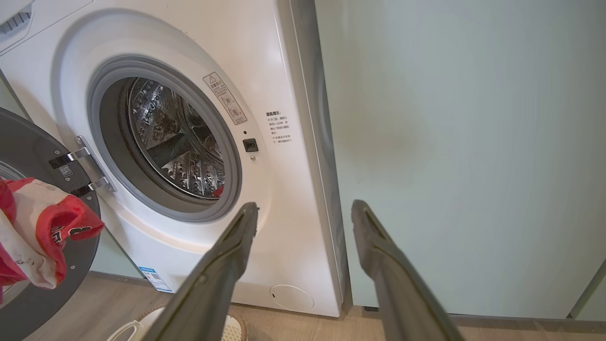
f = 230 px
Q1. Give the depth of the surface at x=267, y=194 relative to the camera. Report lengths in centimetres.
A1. 42.4

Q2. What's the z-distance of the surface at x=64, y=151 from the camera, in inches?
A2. 17.7

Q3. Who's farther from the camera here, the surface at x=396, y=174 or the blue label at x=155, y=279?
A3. blue label at x=155, y=279

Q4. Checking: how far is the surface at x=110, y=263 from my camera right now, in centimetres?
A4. 74.2

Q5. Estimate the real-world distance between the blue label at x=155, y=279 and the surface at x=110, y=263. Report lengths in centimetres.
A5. 18.7

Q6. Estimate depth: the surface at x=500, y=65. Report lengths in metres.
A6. 0.250

